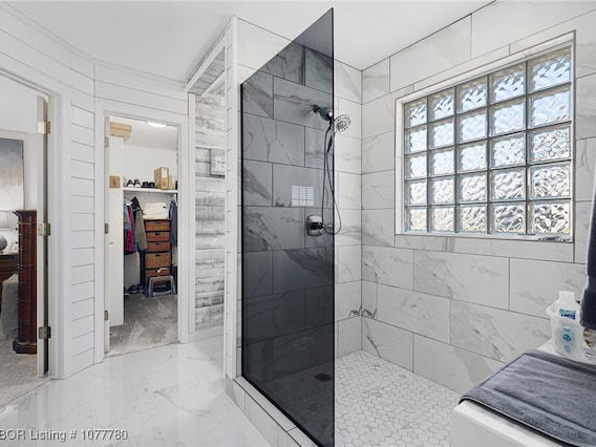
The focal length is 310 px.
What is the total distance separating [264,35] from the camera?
2.26 m

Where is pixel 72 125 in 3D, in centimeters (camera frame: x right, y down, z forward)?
(-178, -78, 249)

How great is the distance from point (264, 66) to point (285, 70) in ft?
0.87

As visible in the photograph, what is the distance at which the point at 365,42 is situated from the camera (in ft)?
7.90

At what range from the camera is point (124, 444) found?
5.51 feet

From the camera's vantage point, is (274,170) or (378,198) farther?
(378,198)

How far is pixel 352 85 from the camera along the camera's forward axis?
9.18ft

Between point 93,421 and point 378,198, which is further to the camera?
point 378,198

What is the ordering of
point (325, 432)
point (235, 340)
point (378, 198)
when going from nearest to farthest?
1. point (325, 432)
2. point (235, 340)
3. point (378, 198)

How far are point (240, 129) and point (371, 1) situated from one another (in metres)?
1.15

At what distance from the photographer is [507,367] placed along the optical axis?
3.85 ft

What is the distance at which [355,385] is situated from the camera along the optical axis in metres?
2.23

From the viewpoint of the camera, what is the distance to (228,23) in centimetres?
217

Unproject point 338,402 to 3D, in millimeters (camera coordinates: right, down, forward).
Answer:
(264, 1165, 2031)

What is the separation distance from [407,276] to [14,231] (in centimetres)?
510

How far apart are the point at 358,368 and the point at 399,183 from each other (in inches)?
60.6

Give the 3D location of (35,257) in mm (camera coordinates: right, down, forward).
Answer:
(-2233, 290, 2671)

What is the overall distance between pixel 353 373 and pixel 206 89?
2.88 meters

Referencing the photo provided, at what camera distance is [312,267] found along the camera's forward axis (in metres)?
1.62

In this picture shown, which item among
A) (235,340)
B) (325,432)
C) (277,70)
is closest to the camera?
(325,432)

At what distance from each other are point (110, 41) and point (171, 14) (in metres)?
0.68

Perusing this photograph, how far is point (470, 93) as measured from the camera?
2.17 meters

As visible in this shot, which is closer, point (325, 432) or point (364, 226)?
point (325, 432)
